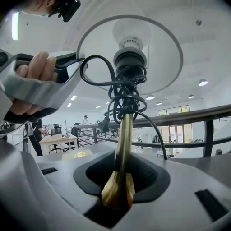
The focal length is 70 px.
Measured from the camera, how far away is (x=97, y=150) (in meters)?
0.634

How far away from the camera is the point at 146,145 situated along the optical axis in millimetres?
530

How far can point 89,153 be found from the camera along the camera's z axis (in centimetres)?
46.5

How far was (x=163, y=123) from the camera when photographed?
416 millimetres

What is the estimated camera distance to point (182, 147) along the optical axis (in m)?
0.311

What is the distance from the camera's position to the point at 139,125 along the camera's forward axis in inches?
21.72

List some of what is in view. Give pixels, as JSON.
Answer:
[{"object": "brass stem", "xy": [123, 131]}]

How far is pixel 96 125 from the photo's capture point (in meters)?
1.090

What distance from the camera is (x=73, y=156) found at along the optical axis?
0.428m
